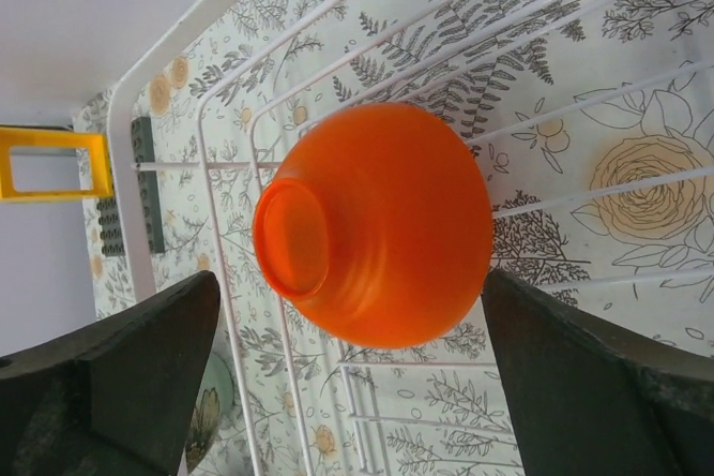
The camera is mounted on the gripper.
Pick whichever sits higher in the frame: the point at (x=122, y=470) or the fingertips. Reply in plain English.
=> The fingertips are higher in the frame.
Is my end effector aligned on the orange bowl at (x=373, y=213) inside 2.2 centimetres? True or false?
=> True.
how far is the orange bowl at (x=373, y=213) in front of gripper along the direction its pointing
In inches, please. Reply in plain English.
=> The orange bowl at (x=373, y=213) lies ahead of the gripper tips, along the gripper axis, by 1.0 inches.
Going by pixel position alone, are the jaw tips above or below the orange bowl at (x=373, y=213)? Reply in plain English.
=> In the image, the jaw tips are below the orange bowl at (x=373, y=213).
